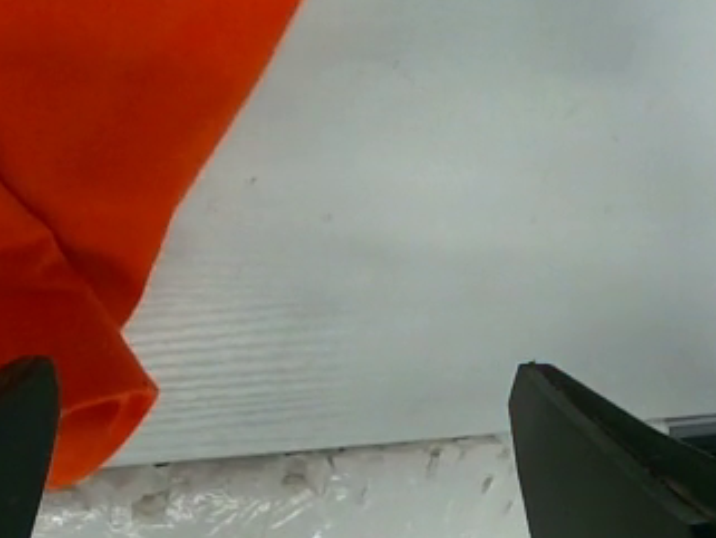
between the surface at (543, 23) and the surface at (351, 487) which is further from camera
Reply in plain English.
For the surface at (543, 23) versus the surface at (351, 487), the deeper object is the surface at (351, 487).

Which is farther from the spot the photo was taken from, the surface at (431, 418) or the surface at (670, 485)? Reply in plain English.
Given the surface at (431, 418) and the surface at (670, 485), the farther one from the lens is the surface at (431, 418).

What's the depth of the surface at (188, 434) in this frame? Reply in plain English.
The estimated depth of the surface at (188, 434) from the camera is 24.1 cm.

depth from camera for the surface at (440, 465)
Reply in plain English.
The distance between the lens and the surface at (440, 465) is 30.0 cm.

what depth is the surface at (583, 253) at
Reply in plain English.
The surface at (583, 253) sits 28.0 cm from the camera.

What is the Euclidean distance between the surface at (351, 487) and the surface at (188, 434)? Reply in plain English.
In the real scene, the surface at (351, 487) and the surface at (188, 434) are separated by 6.8 cm, point to point.

